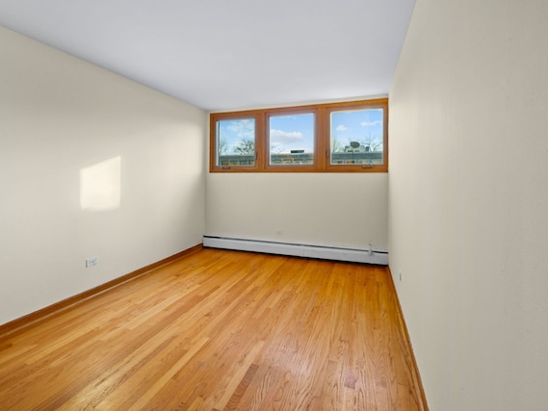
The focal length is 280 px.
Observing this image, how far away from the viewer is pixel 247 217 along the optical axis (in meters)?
5.01

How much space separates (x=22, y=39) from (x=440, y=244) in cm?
351

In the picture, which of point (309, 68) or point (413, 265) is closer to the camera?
point (413, 265)

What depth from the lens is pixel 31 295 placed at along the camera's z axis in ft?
8.09

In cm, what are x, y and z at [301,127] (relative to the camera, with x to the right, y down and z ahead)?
(46, -131, 474)

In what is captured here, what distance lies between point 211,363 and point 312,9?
2.65 meters

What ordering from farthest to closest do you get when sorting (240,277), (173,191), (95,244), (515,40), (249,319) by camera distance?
(173,191)
(240,277)
(95,244)
(249,319)
(515,40)

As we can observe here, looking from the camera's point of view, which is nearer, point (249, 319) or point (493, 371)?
point (493, 371)

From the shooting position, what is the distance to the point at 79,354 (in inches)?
79.4

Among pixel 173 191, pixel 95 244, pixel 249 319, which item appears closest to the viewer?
pixel 249 319

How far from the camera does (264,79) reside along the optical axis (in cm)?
353

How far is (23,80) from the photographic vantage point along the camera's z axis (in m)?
2.37

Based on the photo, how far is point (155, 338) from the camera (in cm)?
225

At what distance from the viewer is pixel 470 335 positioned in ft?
3.05

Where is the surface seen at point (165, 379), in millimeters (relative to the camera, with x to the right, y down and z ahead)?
(-699, 1116, 1782)

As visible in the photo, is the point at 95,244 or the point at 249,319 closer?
the point at 249,319

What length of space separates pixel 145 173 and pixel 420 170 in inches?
131

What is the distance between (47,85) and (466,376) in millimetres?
3595

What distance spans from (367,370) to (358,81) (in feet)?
10.6

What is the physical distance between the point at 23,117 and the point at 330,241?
4011 millimetres

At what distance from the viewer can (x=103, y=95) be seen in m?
3.12

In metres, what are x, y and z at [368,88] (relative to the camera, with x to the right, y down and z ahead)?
(1.28, -1.61, 3.92)

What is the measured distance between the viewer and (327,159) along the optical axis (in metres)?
4.57
